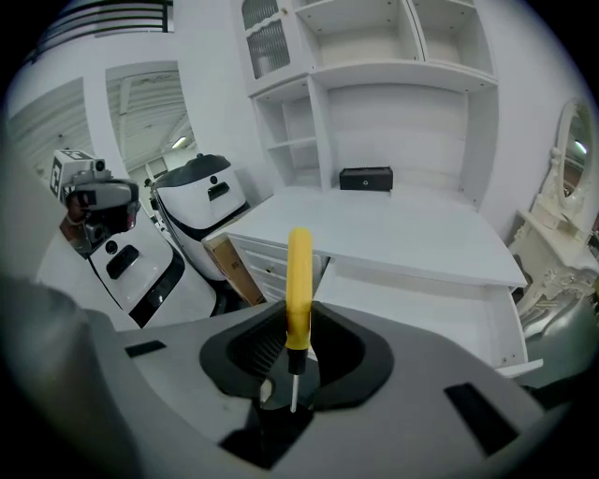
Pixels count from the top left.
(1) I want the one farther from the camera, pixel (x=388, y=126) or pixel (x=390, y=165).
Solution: pixel (x=390, y=165)
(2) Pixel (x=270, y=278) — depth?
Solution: roughly 58.6 centimeters
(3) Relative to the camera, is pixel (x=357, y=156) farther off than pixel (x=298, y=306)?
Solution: yes
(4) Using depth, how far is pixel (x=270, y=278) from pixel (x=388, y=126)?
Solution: roughly 89.3 centimeters
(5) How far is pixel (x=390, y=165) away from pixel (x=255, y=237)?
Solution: roughly 72.6 centimeters
